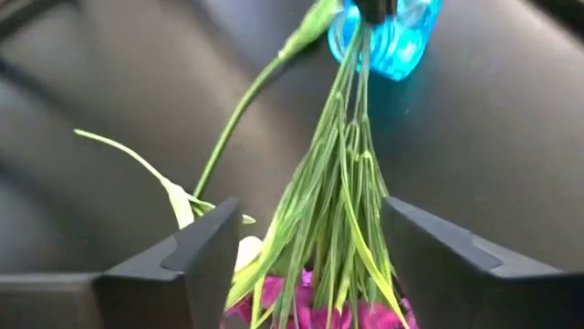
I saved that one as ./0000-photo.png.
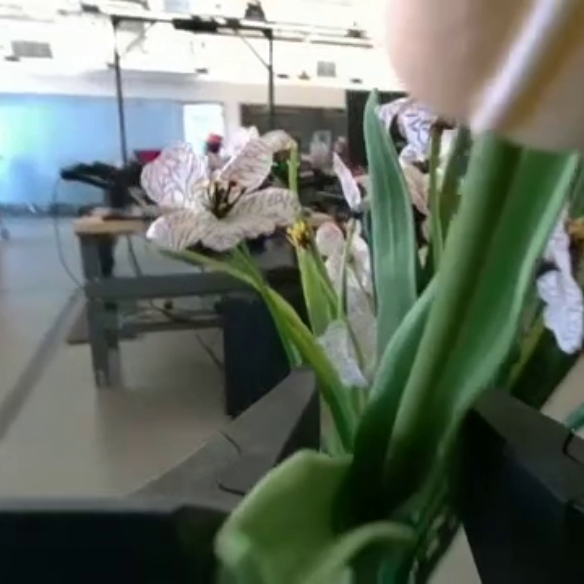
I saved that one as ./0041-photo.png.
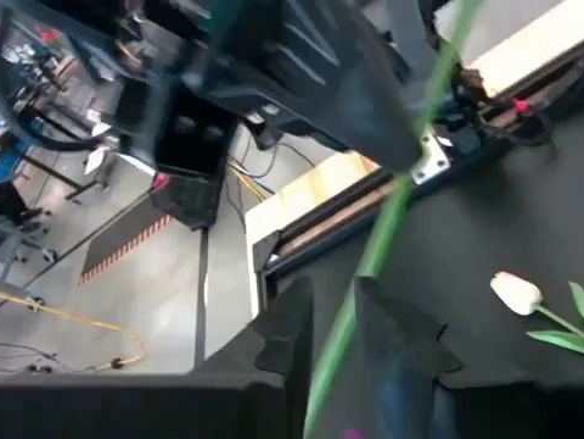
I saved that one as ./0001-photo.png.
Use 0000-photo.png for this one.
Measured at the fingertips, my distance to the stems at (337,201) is 8.7 centimetres.
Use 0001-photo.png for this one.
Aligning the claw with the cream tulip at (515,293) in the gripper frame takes 21.1 centimetres right and 15.0 centimetres down.
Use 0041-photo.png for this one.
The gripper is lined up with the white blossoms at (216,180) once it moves 3.8 centimetres left and 3.9 centimetres up.
